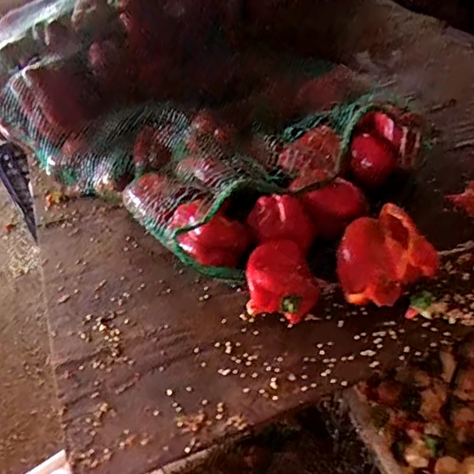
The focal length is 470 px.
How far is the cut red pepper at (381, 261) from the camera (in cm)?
62.5
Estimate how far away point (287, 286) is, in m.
0.572
